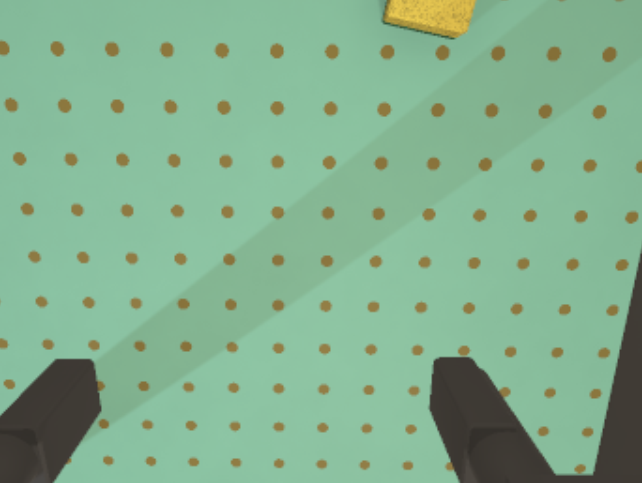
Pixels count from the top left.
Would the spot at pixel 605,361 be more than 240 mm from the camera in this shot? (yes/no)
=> yes
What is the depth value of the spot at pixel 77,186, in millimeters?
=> 323 mm
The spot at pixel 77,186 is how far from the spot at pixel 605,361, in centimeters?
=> 47.6 cm
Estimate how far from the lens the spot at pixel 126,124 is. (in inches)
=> 12.2 in
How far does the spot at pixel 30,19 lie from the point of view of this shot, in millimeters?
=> 286 mm
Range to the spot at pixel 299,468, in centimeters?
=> 40.7 cm
